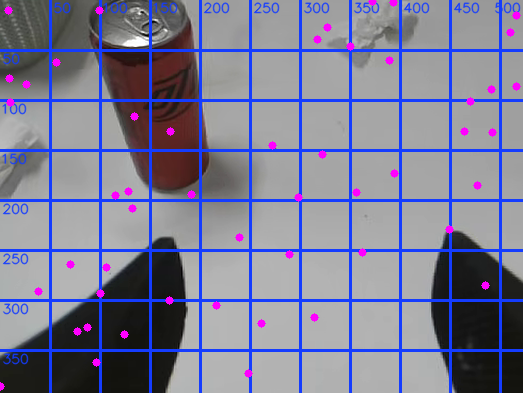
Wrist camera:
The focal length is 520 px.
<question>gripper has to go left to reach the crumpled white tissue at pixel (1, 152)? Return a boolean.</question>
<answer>true</answer>
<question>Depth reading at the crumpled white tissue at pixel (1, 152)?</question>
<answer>Looks like 38.5 centimeters.</answer>
